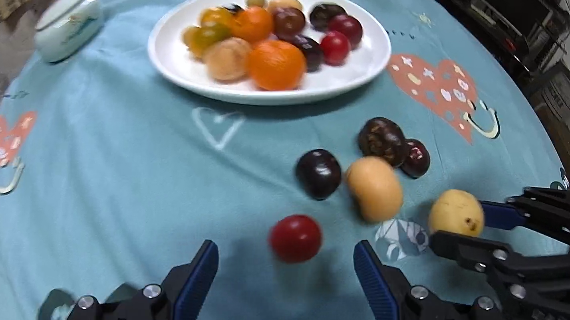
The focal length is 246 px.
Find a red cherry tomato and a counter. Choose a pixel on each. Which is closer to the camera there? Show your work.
Red cherry tomato: at (295, 238), depth: about 13.5 cm
Counter: at (106, 166), depth: about 16.6 cm
Comparison: 13.5 < 16.6
Answer: red cherry tomato
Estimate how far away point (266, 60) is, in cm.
16.9
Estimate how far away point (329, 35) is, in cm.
20.2
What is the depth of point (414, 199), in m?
0.18
